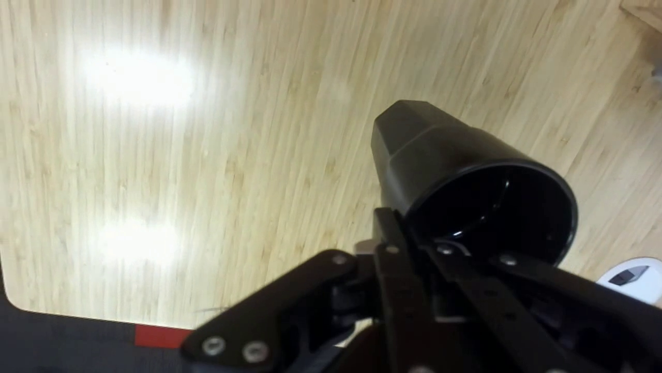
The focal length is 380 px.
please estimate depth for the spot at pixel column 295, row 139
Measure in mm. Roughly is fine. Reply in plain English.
In this image, the depth of the spot at pixel column 295, row 139 is roughly 328 mm.
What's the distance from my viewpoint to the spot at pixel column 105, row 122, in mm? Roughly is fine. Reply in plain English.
The picture puts the spot at pixel column 105, row 122 at a depth of 304 mm.
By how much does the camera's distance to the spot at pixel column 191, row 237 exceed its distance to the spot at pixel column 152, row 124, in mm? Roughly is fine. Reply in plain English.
With the spot at pixel column 152, row 124 set to zero depth, the spot at pixel column 191, row 237 sits at 55 mm.
